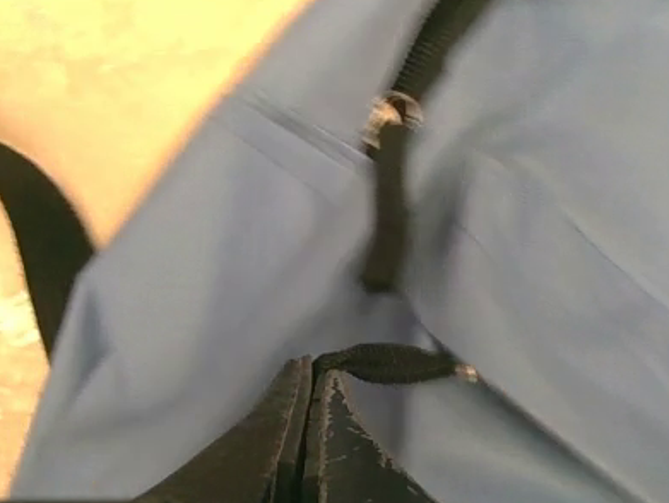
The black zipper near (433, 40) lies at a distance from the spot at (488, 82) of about 23mm.
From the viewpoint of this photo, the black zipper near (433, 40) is 217mm away.
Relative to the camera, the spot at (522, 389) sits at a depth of 213mm.
